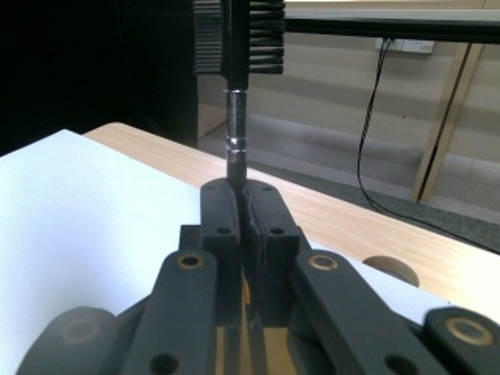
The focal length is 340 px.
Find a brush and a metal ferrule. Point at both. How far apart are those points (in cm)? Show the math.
Brush: at (239, 27), depth ~ 9.2 cm
Metal ferrule: at (236, 96), depth ~ 9.7 cm
Offset across the image ~ 1.7 cm
Depth offset = 9.7 - 9.2 = 0.5 cm
Total distance = sqrt(offset across the image**2 + depth offset**2) = sqrt(1.7**2 + 0.5**2) = 1.8 cm
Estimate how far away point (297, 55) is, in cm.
135.2
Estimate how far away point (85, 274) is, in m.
0.315
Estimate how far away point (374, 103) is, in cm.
125.9
